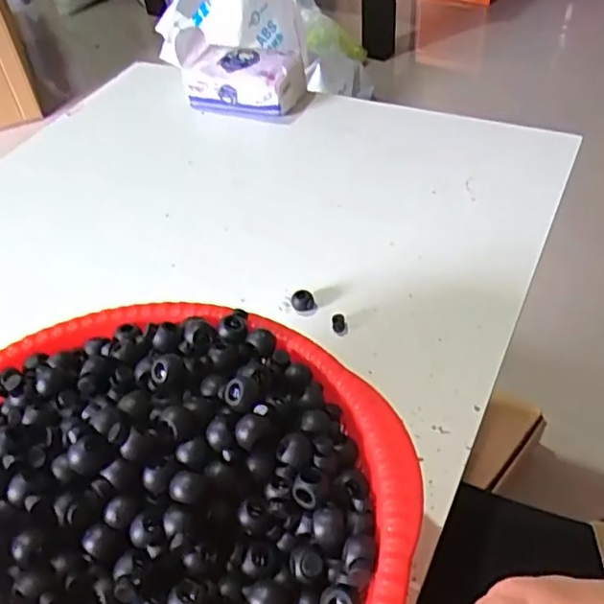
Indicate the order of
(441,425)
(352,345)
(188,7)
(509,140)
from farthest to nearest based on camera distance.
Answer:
(188,7) > (509,140) > (352,345) > (441,425)

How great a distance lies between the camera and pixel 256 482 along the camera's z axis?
0.269m

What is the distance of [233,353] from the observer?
12.04 inches

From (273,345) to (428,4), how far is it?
214.3 centimetres

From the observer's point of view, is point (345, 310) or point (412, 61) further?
point (412, 61)

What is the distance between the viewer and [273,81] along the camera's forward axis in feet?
1.969

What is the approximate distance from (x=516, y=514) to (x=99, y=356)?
27.8 centimetres

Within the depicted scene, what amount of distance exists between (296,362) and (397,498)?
0.083 metres

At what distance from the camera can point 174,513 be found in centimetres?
25.6

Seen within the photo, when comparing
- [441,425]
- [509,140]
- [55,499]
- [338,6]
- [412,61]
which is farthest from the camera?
[338,6]

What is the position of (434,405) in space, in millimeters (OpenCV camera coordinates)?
(81, 63, 383)

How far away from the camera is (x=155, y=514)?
10.15 inches

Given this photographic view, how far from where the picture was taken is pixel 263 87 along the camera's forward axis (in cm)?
60.5

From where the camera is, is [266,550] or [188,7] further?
[188,7]

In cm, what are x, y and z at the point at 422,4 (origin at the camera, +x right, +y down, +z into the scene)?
(41.3, -102.2, 214.8)

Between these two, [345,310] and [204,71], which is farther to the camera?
[204,71]

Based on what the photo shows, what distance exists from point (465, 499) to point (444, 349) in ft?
0.319

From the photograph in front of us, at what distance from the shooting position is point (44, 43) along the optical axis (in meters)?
2.373

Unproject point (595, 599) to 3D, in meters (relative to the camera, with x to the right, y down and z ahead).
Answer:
(0.082, 0.083, 0.175)

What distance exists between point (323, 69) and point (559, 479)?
3.567 ft

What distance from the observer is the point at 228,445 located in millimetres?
267

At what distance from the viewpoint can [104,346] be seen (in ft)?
1.036

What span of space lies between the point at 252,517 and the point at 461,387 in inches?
7.00
